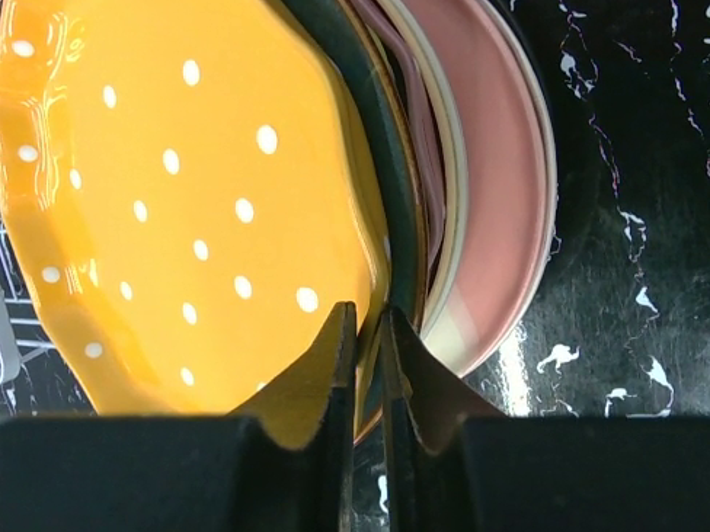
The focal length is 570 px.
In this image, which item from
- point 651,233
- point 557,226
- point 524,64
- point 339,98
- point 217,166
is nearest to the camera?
point 339,98

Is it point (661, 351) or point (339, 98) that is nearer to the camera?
point (339, 98)

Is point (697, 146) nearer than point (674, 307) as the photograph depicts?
Yes

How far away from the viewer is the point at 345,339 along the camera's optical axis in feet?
0.39

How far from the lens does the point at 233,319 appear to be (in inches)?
7.69

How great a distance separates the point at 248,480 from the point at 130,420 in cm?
1.1

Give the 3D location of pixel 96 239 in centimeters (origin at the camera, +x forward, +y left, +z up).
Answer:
(23.6, 10.6, 1.1)

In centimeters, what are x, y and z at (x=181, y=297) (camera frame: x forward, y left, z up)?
(21.1, 6.3, -1.1)

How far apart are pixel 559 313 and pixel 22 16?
0.24 metres

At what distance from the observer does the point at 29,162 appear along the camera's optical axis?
0.775 feet

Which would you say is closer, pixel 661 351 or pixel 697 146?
pixel 697 146

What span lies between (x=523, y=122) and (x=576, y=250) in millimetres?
77

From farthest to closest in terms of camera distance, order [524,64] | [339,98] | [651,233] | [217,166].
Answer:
[651,233] > [524,64] > [217,166] > [339,98]

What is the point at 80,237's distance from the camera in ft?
0.80

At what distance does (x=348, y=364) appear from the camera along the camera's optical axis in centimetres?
10.9

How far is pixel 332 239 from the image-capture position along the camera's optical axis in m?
0.15

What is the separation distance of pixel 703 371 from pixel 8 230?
0.30 meters

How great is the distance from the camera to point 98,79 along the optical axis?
197 mm

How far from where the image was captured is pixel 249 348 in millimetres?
195

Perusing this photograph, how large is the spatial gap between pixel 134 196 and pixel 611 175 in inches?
7.43

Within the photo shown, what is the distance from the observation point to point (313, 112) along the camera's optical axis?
0.13m

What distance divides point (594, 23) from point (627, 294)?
11.3 centimetres

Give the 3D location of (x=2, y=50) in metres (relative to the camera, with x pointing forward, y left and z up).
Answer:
(0.205, 0.127, 0.078)
